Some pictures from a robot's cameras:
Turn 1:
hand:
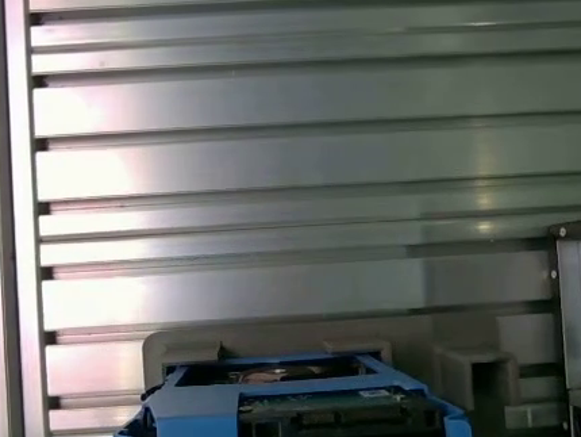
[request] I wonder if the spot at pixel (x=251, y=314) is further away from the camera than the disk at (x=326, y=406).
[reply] Yep
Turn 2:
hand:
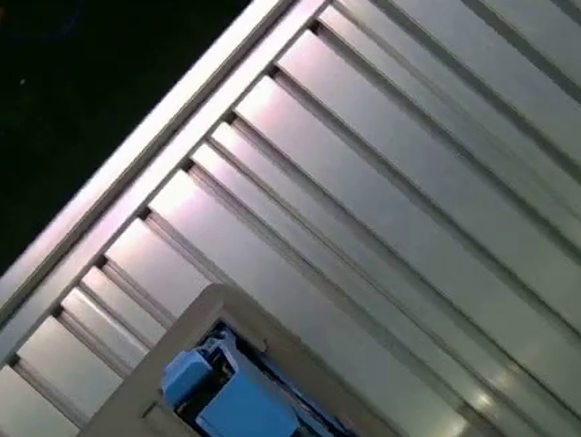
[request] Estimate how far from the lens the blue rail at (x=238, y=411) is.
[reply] Its depth is about 0.161 m.
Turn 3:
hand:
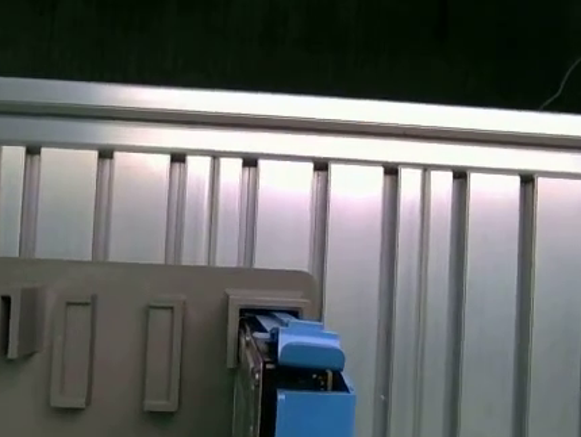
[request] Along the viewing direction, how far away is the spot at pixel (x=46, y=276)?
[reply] Somewhere near 0.269 m.
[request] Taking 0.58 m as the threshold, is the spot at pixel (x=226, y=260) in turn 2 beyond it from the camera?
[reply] Nope
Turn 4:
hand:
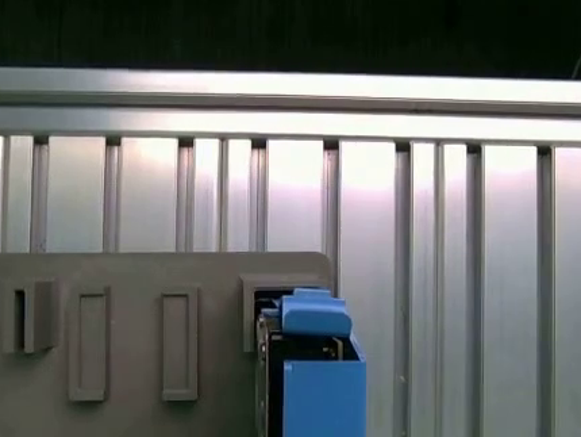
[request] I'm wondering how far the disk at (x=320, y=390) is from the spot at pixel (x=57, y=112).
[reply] I get 0.231 m.
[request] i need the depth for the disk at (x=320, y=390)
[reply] About 0.123 m.
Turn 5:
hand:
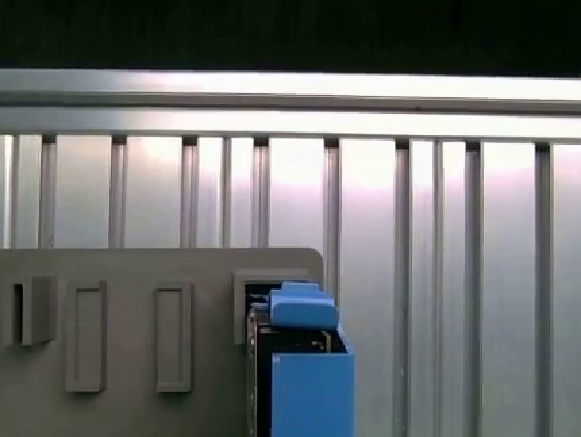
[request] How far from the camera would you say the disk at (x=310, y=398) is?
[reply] Around 0.122 m.
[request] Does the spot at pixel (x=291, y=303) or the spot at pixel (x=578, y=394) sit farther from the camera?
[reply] The spot at pixel (x=578, y=394) sits farther back.
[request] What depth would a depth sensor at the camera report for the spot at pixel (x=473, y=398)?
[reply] That's 0.291 m.
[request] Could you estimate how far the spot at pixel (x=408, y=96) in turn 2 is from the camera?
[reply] I'd say 0.346 m.
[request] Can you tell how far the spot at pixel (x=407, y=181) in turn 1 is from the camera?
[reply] Roughly 0.342 m.
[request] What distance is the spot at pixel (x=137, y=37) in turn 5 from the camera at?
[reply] Its depth is about 1.077 m.
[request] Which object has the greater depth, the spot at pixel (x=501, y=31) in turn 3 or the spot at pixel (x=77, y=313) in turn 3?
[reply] The spot at pixel (x=501, y=31) in turn 3 is further.
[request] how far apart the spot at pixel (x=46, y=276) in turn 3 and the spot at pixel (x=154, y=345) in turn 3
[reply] It's about 0.067 m.
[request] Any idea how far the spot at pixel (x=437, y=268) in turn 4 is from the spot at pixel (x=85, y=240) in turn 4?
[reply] About 0.191 m apart.
